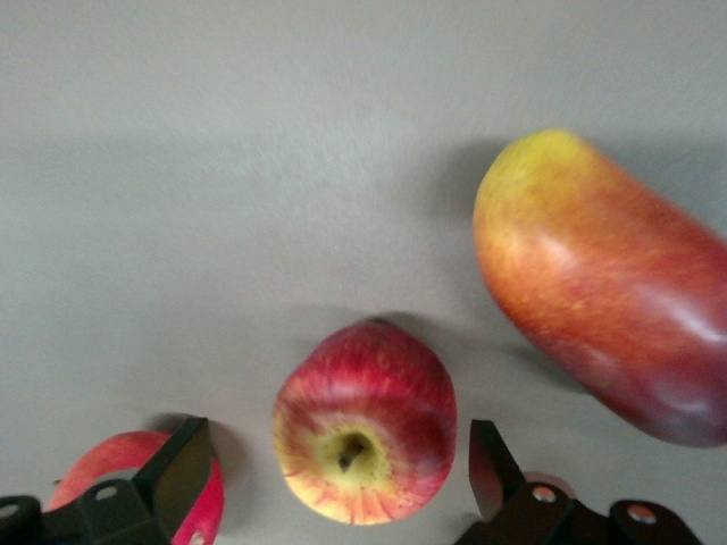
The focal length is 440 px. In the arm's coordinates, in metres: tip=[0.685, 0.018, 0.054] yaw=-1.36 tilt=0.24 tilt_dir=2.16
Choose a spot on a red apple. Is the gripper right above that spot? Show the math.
Red apple: at (127, 451)
Where the gripper would land: (339, 443)
Gap right in the picture ≈ -0.111 m
Gap up in the picture ≈ -0.027 m
Picture right, in the arm's axes = (cos(yaw), sin(yaw)) = (cos(-1.36), sin(-1.36)) = (0.209, -0.978)
Picture up, in the arm's axes = (-sin(yaw), cos(yaw)) = (0.978, 0.209)
Move = gap right × picture right + gap up × picture up = -0.111 × (0.209, -0.978) + (-0.027) × (0.978, 0.209) = (-0.050, 0.103) m
Goal = tip + move = (0.685, 0.018) + (-0.050, 0.103) = (0.635, 0.121) m
Length of the move = √((-0.050)² + 0.103²) = 0.114 m
Lined up (within 0.02 m)? 0.114 ≥ 0.02, so no
